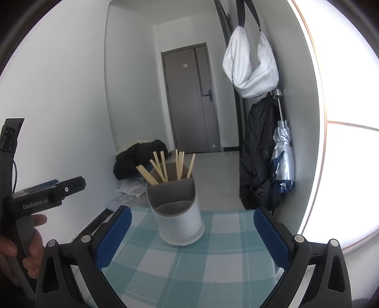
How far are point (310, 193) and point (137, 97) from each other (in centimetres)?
195.8

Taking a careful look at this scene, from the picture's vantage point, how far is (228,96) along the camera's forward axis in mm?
2181

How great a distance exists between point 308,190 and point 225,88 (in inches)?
89.93

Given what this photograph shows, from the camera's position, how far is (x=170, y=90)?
2.351 m

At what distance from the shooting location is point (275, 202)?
1.571 feet

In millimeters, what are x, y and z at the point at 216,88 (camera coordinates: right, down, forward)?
(374, -1266, 2175)

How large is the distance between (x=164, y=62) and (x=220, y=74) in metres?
1.042

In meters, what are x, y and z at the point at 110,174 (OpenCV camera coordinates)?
(-0.770, 0.089, 1.184)

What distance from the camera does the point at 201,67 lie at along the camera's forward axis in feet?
6.837

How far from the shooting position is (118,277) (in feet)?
0.698

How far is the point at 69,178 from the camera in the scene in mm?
765

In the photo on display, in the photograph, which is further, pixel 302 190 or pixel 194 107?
pixel 194 107

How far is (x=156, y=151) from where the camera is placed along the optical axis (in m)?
1.337

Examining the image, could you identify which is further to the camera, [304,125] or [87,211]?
[87,211]

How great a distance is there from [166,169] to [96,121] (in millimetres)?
1093

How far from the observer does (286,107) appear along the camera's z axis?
15.11 inches

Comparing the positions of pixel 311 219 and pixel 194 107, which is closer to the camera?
pixel 311 219

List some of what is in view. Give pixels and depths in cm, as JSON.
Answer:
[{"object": "chopsticks", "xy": [163, 169], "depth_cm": 35.0}]
